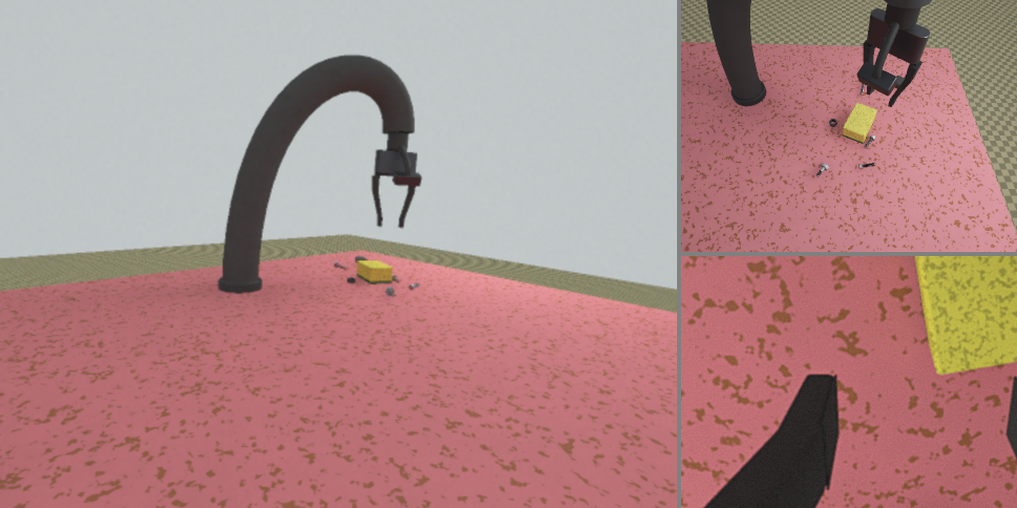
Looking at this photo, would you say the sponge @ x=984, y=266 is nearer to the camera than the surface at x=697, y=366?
Yes.
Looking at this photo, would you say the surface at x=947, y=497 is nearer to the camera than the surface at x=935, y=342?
No.
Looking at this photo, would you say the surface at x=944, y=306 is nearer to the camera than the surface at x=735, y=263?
Yes.
